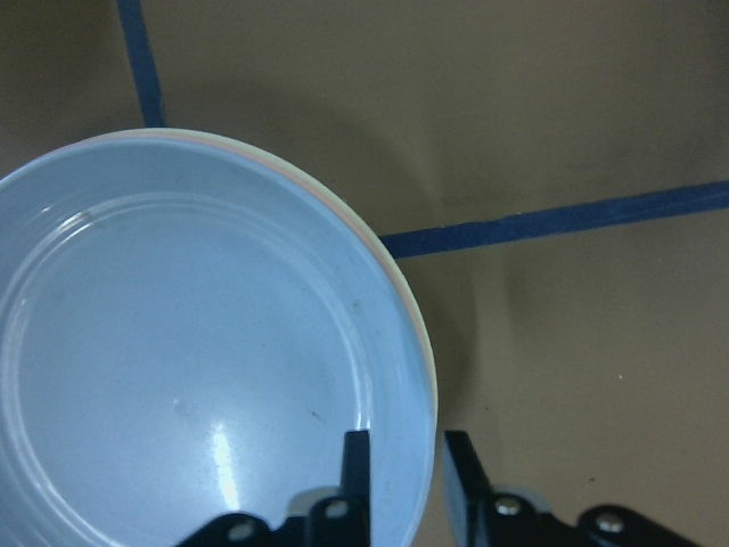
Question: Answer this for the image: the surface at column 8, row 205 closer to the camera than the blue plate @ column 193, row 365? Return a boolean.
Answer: true

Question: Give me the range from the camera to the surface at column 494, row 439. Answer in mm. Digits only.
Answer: 219

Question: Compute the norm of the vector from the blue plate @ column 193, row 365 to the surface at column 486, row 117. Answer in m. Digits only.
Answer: 0.150

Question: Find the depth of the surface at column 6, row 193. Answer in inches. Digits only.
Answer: 7.1

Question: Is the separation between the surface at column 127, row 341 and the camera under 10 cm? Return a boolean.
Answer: false

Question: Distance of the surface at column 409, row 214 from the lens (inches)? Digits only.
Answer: 8.1

